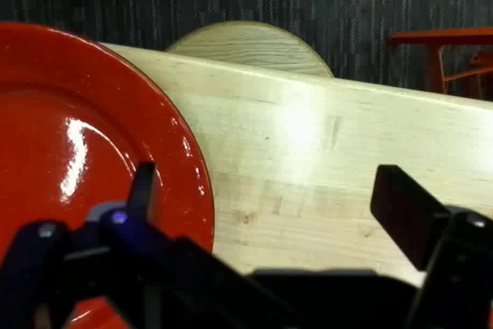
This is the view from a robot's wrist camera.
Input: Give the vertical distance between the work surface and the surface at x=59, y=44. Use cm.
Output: It's 2.0 centimetres up.
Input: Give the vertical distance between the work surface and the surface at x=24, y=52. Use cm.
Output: Its height is 1.8 centimetres.
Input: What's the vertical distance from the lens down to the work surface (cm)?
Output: It's 27.9 centimetres up.
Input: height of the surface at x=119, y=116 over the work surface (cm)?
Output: Its height is 1.5 centimetres.
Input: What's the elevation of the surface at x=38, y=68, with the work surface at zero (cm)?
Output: Its height is 1.5 centimetres.
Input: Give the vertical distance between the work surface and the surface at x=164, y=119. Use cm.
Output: Its height is 2.2 centimetres.
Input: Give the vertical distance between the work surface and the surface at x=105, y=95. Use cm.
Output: Its height is 1.6 centimetres.
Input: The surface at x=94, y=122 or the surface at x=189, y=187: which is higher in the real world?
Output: The surface at x=189, y=187 is higher.
